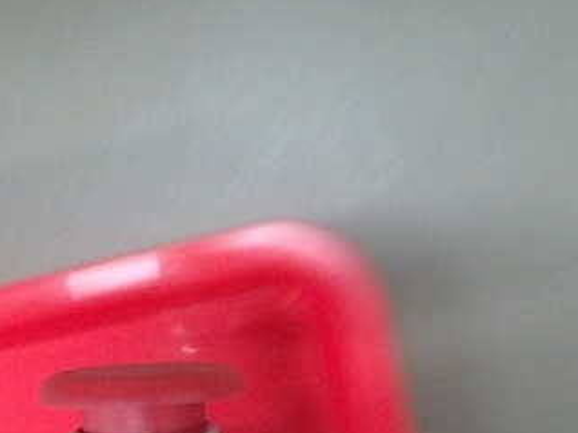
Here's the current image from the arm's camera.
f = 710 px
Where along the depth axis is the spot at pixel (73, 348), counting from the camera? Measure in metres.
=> 0.258 m.
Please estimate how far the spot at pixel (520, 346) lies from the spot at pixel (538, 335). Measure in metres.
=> Close to 0.008 m.
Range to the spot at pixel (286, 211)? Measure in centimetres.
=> Around 26.4 cm.
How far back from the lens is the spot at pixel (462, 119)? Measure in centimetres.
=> Estimated at 26.8 cm.
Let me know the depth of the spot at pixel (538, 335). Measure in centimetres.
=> It's about 26.8 cm away.
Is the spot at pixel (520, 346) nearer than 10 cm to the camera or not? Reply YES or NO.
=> NO.
